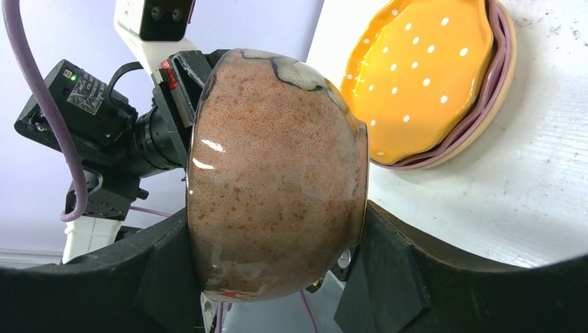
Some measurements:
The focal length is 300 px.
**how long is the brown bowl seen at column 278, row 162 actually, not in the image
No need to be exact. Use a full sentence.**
In real life, the brown bowl seen at column 278, row 162 is about 0.10 m long.

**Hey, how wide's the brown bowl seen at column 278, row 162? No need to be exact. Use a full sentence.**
The width across the brown bowl seen at column 278, row 162 works out to 0.07 m.

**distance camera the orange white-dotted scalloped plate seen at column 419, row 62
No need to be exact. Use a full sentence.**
The orange white-dotted scalloped plate seen at column 419, row 62 has a depth from the camera of 0.31 m.

